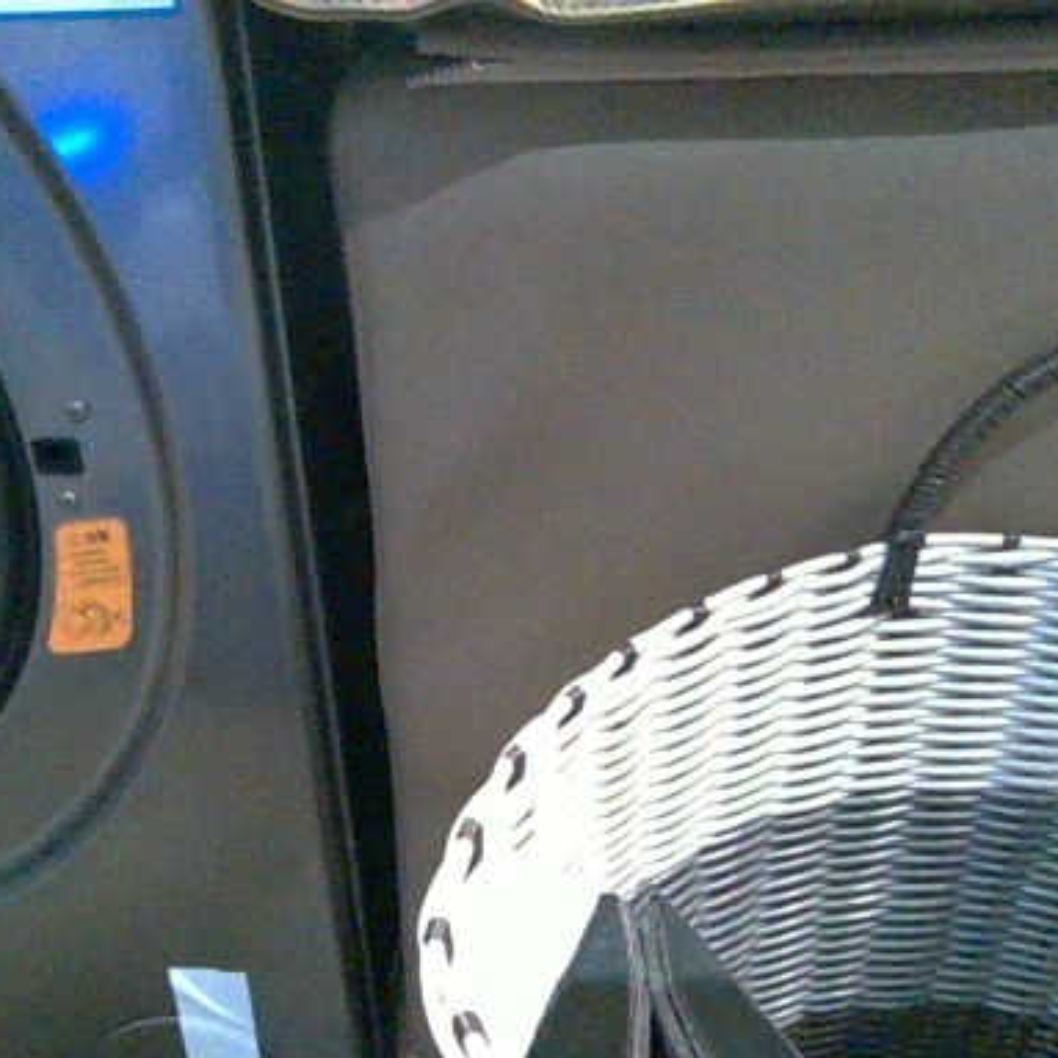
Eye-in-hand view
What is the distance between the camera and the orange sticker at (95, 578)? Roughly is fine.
45 cm
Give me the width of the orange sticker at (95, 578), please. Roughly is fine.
3 cm
